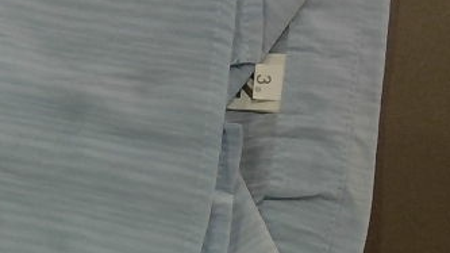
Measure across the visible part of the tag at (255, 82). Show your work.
Real span ≈ 2.0 cm
Edges: (254, 111), (257, 64)
Apparent span = √((257 - 254)² + (111 - 64)²) = 47 px
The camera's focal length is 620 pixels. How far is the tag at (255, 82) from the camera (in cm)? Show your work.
Depth = focal length × real span / apparent span = 620 × 2.0 / 47 = 26.4 cm
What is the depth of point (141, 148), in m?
0.271
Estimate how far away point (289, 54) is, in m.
0.266
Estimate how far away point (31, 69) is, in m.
0.280
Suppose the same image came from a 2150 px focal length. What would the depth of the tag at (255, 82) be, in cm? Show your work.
Depth = focal length × real span / apparent span = 2150 × 2.0 / 47 = 91.5 cm
